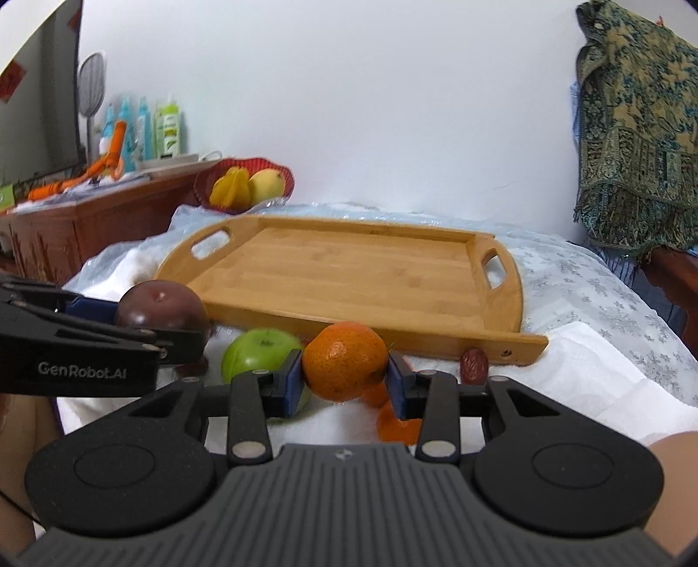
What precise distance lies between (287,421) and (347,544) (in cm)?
15.5

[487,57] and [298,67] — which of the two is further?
[298,67]

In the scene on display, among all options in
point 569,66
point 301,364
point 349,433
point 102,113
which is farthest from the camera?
point 102,113

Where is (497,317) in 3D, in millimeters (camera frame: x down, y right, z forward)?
(32, 124, 244)

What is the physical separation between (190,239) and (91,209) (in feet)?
0.841

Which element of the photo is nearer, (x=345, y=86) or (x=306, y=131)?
(x=345, y=86)

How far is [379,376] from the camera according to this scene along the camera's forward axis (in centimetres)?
12.8

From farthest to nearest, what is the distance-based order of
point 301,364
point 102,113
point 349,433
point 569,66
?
point 102,113 → point 569,66 → point 349,433 → point 301,364

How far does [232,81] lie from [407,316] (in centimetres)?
86.5

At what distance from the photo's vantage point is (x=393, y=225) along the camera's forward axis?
0.449 meters

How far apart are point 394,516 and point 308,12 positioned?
961mm

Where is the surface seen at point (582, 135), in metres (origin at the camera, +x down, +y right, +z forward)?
(-0.342, 0.569, 0.571)

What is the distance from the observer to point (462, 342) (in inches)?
8.45

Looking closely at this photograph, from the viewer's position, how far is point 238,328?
264mm

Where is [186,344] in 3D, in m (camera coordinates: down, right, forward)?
(0.036, -0.086, 0.159)

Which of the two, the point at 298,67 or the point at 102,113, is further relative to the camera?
the point at 102,113

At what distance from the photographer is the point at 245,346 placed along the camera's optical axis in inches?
7.42

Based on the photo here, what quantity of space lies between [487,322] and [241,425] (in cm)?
23.4

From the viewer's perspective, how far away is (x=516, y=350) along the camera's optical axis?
0.207 meters

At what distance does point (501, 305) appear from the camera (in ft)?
0.828

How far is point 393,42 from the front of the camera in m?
0.639

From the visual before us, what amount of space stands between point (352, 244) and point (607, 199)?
1.838 ft

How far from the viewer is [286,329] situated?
0.249 metres
